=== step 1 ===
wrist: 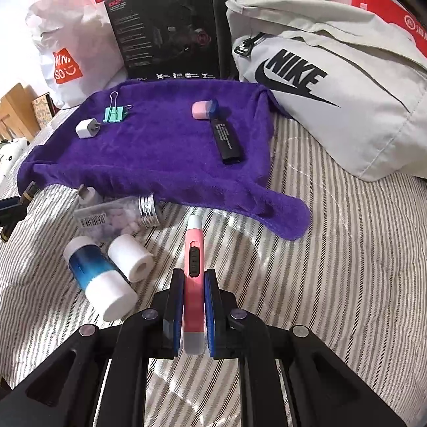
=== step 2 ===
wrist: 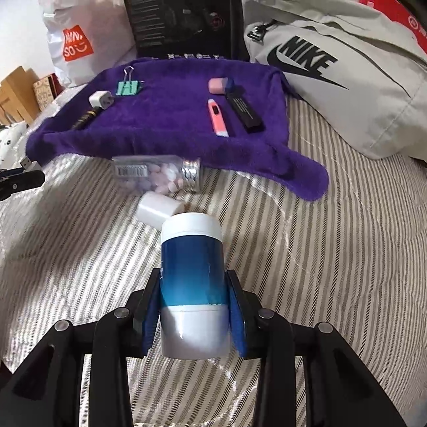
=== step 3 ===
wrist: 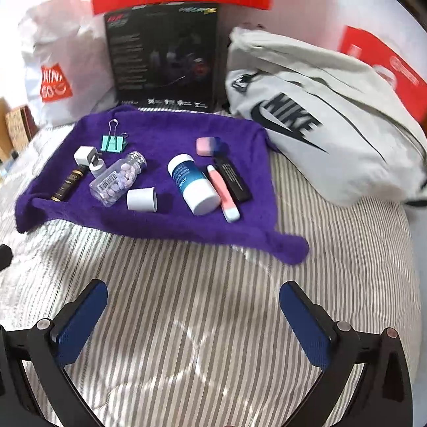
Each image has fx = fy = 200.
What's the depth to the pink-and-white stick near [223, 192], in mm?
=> 246 mm
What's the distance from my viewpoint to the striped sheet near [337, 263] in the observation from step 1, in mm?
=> 148 mm
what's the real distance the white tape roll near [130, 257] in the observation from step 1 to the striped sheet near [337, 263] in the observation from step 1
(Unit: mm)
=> 180 mm
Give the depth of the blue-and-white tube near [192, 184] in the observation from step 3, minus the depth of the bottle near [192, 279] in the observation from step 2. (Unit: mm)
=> 130 mm
